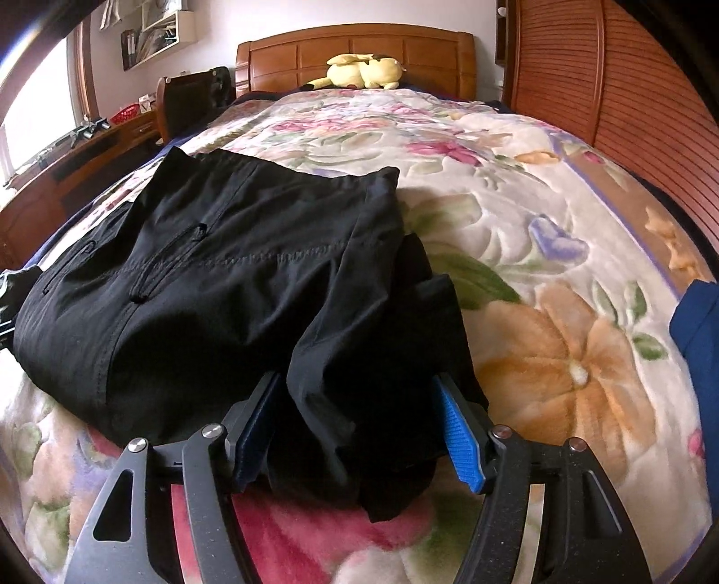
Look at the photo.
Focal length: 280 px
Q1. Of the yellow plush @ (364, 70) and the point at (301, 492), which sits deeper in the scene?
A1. the yellow plush @ (364, 70)

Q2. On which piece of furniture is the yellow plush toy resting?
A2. On the bed.

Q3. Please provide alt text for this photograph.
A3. A gripper reaches toward a black garment lying on a bed with a floral cover.

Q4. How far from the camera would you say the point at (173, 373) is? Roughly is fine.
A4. 117 millimetres

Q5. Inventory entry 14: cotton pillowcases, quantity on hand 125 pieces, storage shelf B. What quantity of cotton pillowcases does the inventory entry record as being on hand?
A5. The inventory entry records 125 pieces on hand.

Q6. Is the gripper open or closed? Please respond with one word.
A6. Open

